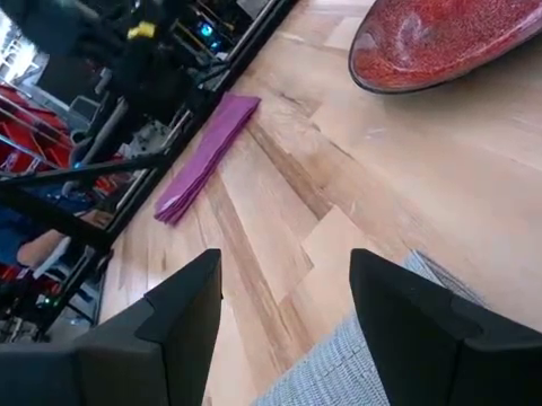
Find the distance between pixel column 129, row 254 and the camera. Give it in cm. Roughly 65.1 centimeters.
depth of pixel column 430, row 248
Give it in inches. Roughly 8.7 inches.
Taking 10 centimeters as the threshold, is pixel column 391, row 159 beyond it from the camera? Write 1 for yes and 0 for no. 1
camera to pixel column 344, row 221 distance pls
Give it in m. Roughly 0.284 meters.
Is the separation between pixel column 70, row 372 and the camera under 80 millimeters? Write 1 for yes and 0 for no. 1
